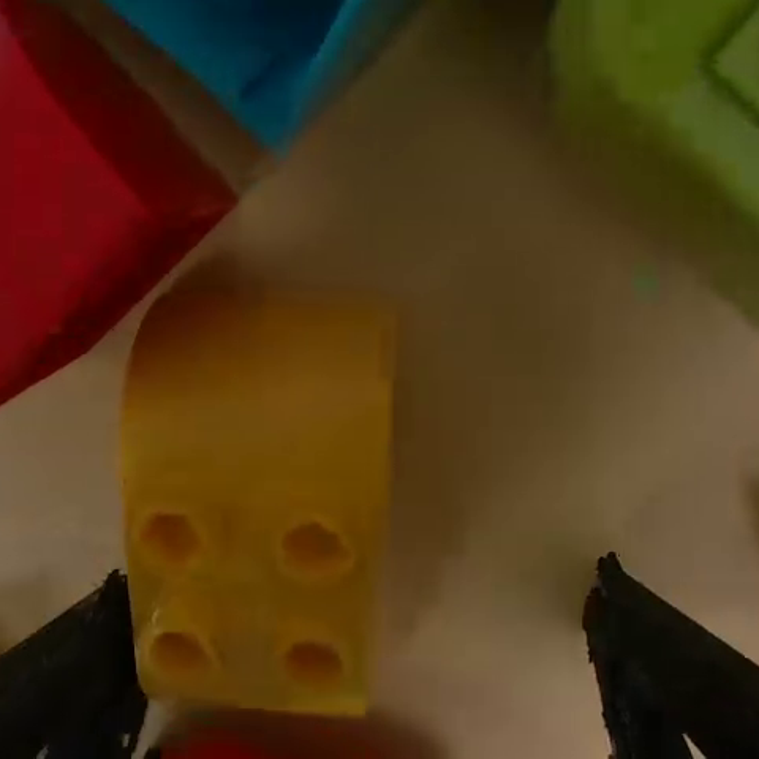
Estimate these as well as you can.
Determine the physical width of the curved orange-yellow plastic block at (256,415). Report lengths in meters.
~0.031m.
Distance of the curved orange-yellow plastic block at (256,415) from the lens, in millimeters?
~72mm.
